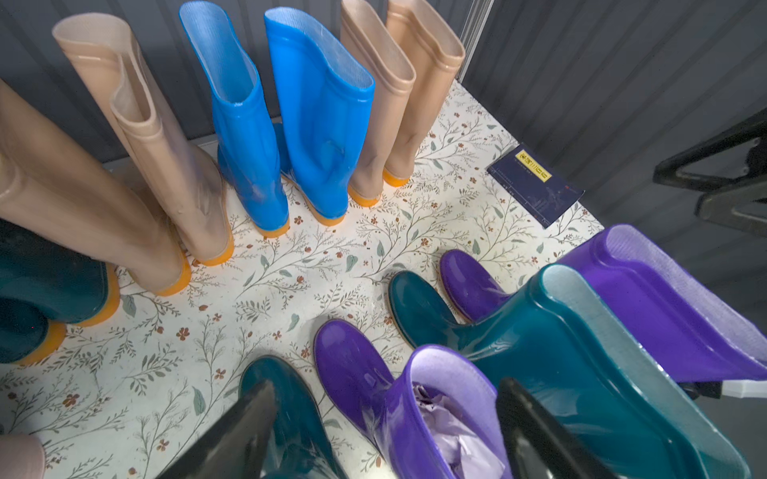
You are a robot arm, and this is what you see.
[request] Tell me: does a rightward step of the gripper take it away from the glossy dark teal rubber boot at 299,451?
[reply] Yes
[request] Should the robot move its gripper left or right to line up with the bright blue rain boot at 326,87?
[reply] Left
[request] Seen in this image, does the wall-side beige boot at 94,37 lie right or left of the gripper?
[reply] Left
[request] Would the gripper's fingertips pass the wall-side beige boot at 94,37 on a forward move of 46 centimeters?
[reply] Yes
[request] In the image, to move the wall-side beige boot at 94,37 to the glossy dark teal rubber boot at 299,451, is the direction down or up?
[reply] Down
[request] Is it true that advancing the gripper 10 centimeters would make its fingertips undershoot the bright blue rain boot at 326,87?
[reply] Yes
